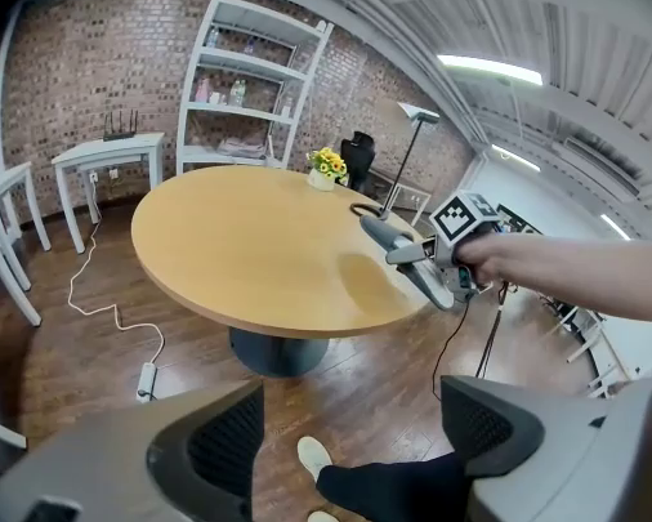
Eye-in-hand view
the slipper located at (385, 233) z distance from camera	417 mm.
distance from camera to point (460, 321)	1677 mm.
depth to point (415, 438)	722 mm.
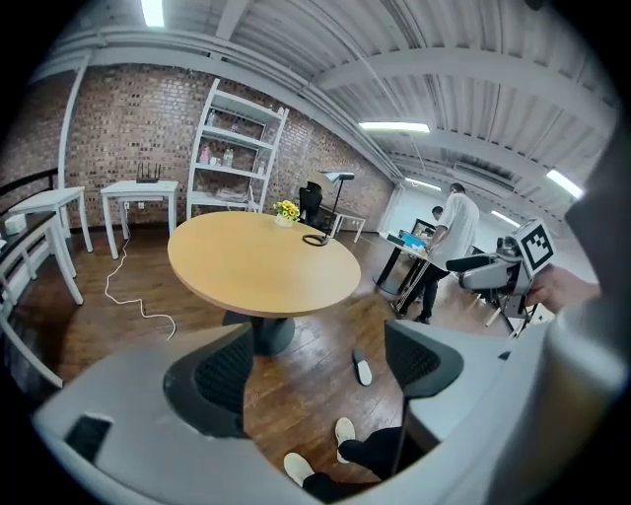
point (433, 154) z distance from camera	2930 mm.
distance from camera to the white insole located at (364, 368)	974 mm.
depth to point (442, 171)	3066 mm.
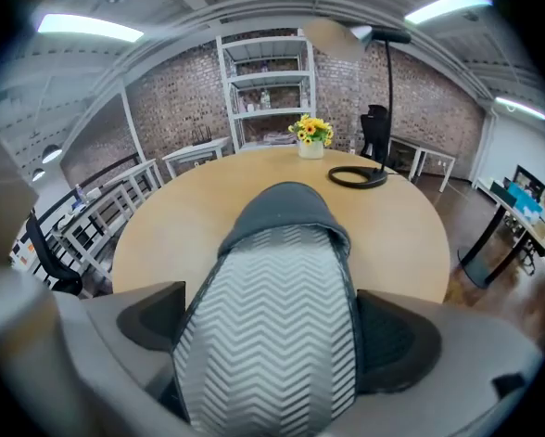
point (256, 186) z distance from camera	427 mm.
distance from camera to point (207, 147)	1477 mm.
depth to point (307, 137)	520 mm.
